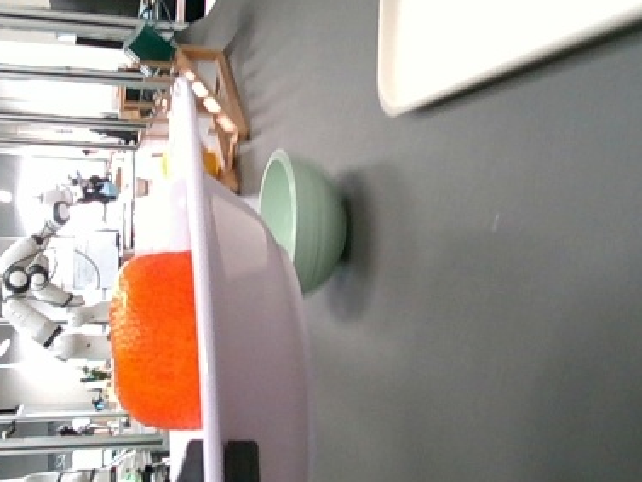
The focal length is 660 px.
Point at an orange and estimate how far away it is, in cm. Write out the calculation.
Location: (152, 314)
Edge pixels: (148, 253), (160, 428)
Span in the image = sqrt((160 - 148)**2 + (428 - 253)**2) = 175 px
Physical span ~ 5.8 cm
Depth = focal length * physical span / span in the image = 660 * 5.8 / 175 = 21.9 cm
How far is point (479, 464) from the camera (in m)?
0.360
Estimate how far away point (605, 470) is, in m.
0.270
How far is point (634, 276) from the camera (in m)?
0.259
